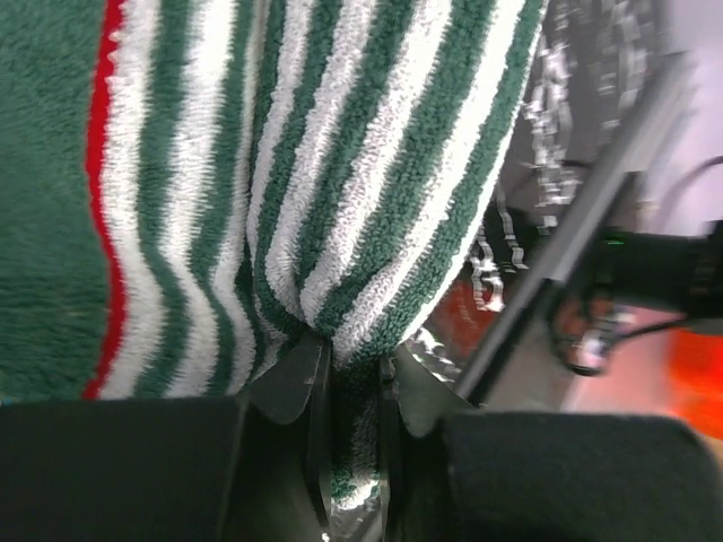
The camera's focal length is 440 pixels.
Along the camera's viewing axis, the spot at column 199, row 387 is 0.13 m out.
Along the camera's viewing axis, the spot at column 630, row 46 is 0.37 m out.
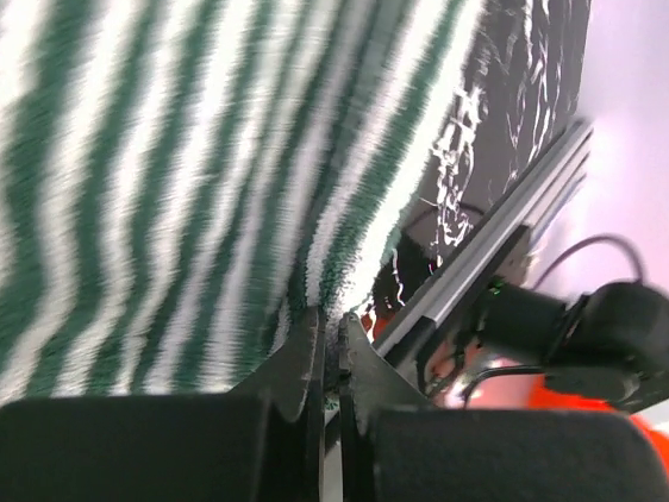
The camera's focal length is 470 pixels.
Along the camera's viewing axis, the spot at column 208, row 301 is 0.16 m out.
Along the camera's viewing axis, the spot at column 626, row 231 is 0.61 m out.
